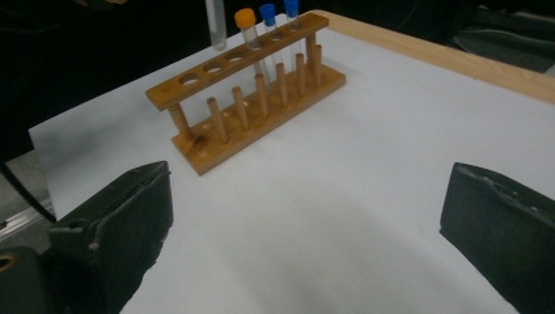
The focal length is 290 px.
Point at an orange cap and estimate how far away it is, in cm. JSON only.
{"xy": [245, 20], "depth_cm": 29.8}
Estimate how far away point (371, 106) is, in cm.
36.5
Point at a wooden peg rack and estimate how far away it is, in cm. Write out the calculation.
Position in the image: (211, 140)
Opposite edges: (178, 130), (321, 59)
Apparent size = √((321 − 178)² + (130 − 59)²) = 160 px
True size ≈ 20.0 cm
Distance = focal length × true size / apparent size = 290 × 20.0 / 160 = 36.2 cm
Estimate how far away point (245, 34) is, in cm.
31.6
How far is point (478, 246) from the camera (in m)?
0.076
